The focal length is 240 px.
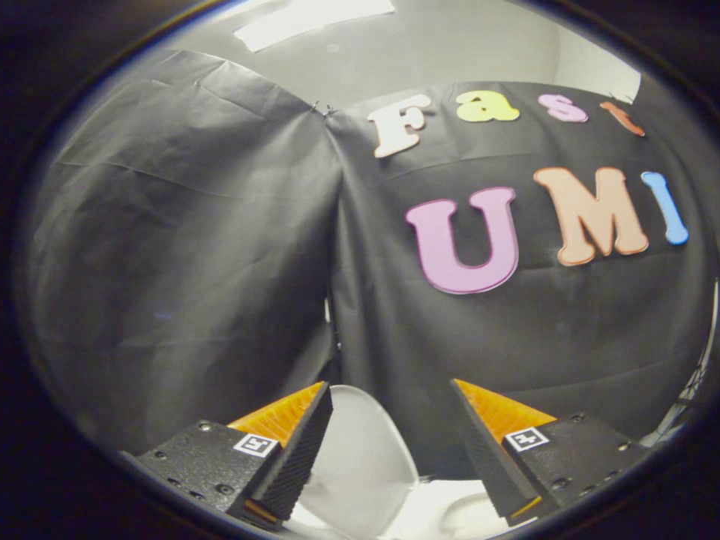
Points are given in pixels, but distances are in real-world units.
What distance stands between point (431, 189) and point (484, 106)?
1.708 feet

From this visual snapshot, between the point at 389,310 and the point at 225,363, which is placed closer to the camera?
the point at 225,363

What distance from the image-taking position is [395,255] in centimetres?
67.9

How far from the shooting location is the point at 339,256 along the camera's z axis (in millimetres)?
709

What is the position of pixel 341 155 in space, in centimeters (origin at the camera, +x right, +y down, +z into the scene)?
(-9.4, -55.2, 91.4)

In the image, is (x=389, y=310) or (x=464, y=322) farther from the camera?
(x=389, y=310)

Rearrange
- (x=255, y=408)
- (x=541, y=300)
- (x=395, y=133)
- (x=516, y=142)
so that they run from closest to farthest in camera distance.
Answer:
(x=255, y=408)
(x=541, y=300)
(x=516, y=142)
(x=395, y=133)

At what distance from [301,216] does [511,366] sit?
27.75 inches

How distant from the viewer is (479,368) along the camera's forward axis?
18.54 inches

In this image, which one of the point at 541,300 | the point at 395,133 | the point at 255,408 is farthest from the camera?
the point at 395,133

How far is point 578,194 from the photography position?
0.422 m

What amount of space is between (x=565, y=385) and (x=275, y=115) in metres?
1.425

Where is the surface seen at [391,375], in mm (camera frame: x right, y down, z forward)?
(73, 312, 566)

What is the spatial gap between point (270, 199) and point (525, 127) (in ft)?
2.853

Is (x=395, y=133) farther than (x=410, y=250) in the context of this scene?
Yes

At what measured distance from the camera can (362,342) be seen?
1.990 ft

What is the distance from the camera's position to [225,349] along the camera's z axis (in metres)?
0.382

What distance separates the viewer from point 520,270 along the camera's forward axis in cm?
49.3

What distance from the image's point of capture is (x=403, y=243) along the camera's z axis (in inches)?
26.86

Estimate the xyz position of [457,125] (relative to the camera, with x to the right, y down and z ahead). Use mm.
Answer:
(325, -608, 669)

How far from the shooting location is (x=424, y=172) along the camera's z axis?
2.288ft

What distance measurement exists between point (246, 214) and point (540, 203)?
76.8 centimetres

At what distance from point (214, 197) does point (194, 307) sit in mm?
317
